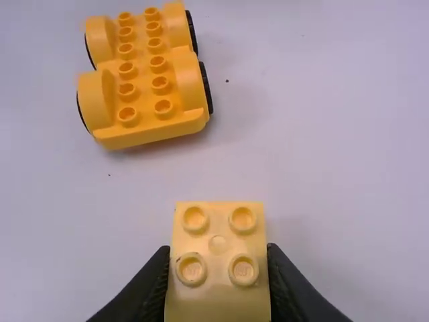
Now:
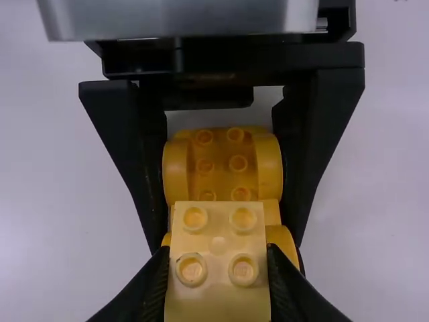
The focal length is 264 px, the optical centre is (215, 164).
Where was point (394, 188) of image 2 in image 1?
[352, 73]
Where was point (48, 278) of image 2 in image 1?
[16, 192]
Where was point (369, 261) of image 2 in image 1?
[338, 130]
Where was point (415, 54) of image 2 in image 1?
out of view
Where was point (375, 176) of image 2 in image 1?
[332, 66]
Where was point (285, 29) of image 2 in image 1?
out of view
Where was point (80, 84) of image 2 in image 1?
moved
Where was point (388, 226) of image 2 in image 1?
[351, 101]
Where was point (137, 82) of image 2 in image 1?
out of view
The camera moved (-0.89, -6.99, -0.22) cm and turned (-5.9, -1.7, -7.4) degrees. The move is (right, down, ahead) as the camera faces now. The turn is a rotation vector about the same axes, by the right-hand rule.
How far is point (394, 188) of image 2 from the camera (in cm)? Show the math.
Match in image 1: (352, 73)
Lens distortion: small
Corrected for the turn = (352, 73) rotated by (5.9, 1.7, 7.4) degrees = (381, 60)
Disparity in y = 60 - 188 = -128 px
Pixels from centre = 60 - 164 = -104 px
Depth = (focal length * move down - pixels from centre * move ahead) / disparity = (264 * (-6.99) - (-104) * (-0.22)) / (-128) = (-1845.36 - 22.88) / (-128) = -1868.24 / (-128) = 14.6 cm
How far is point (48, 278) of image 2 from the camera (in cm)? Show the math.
Match in image 1: (16, 192)
Lens distortion: small
Corrected for the turn = (16, 192) rotated by (5.9, 1.7, 7.4) degrees = (28, 140)
Disparity in y = 140 - 278 = -138 px
Pixels from centre = 140 - 164 = -24 px
Depth = (focal length * move down - pixels from centre * move ahead) / disparity = (264 * (-6.99) - (-24) * (-0.22)) / (-138) = (-1845.36 - 5.28) / (-138) = -1850.64 / (-138) = 13.4 cm
